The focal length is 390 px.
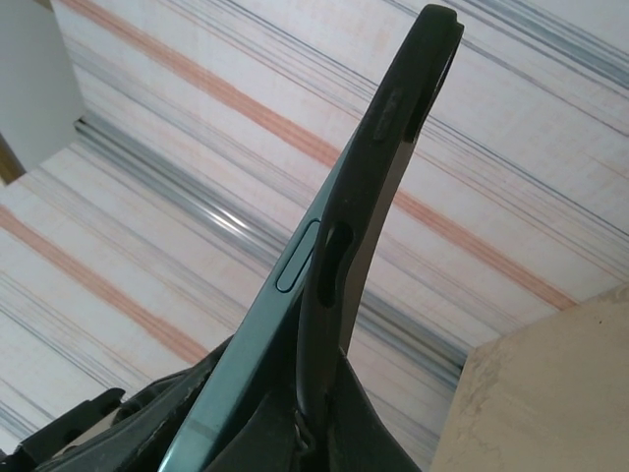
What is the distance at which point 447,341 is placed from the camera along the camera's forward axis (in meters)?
0.748

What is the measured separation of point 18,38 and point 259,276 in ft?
4.073

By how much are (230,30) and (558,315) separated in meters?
0.587

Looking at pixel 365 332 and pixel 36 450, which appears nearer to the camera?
pixel 36 450

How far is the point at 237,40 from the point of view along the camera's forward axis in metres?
0.503

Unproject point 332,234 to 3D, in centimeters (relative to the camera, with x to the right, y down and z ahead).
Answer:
(0.4, 0.0, 7.5)

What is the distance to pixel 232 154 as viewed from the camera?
682mm

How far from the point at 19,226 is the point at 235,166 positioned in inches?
16.99

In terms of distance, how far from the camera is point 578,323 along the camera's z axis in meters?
0.489

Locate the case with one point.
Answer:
(369, 221)

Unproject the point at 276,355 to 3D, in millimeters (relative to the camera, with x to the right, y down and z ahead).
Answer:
(-7, 25, 80)

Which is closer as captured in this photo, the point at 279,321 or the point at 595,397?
the point at 279,321

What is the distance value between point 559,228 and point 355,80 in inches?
11.69

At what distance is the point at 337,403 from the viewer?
2.71 inches

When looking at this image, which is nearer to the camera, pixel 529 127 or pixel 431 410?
pixel 529 127

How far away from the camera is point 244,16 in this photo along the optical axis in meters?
0.471

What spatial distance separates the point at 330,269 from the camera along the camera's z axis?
2.95 inches

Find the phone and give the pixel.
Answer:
(261, 339)

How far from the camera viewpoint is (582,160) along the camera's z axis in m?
0.384
